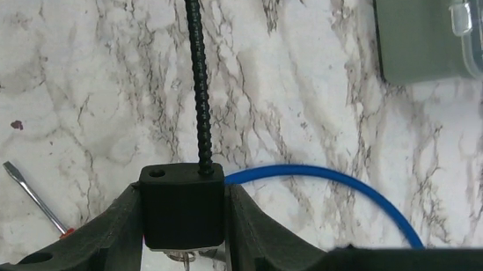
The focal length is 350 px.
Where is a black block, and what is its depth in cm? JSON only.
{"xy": [182, 200], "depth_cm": 13.8}
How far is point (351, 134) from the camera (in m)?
0.392
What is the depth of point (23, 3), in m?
0.289
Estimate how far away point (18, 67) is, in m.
0.286
